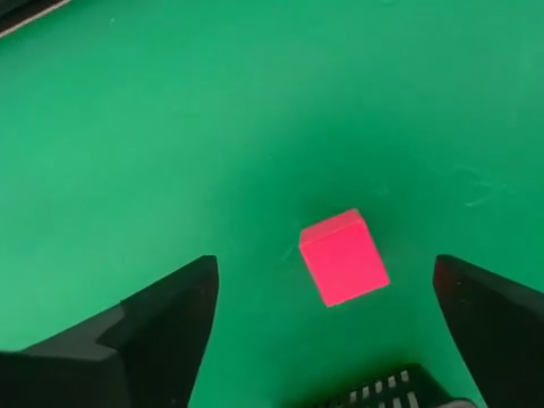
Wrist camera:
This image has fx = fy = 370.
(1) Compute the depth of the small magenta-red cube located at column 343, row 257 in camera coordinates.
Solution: approximately 6.0 in
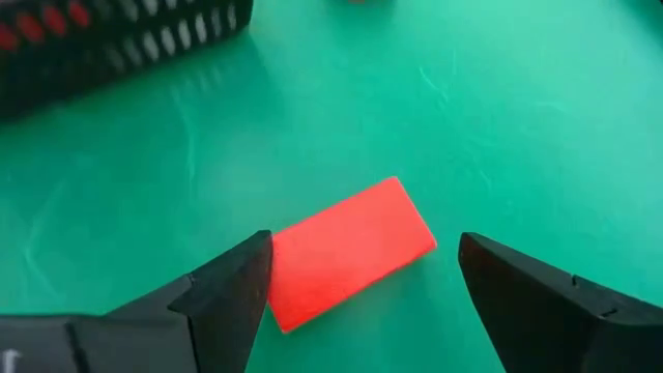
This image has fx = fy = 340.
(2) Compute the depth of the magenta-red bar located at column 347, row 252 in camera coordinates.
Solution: approximately 4.2 in
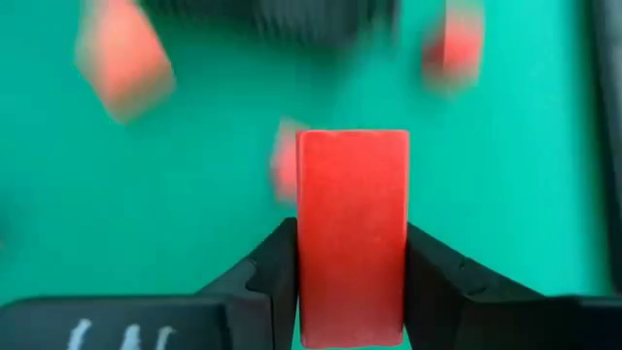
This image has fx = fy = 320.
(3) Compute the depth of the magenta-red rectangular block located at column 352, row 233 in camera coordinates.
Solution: approximately 3.2 in
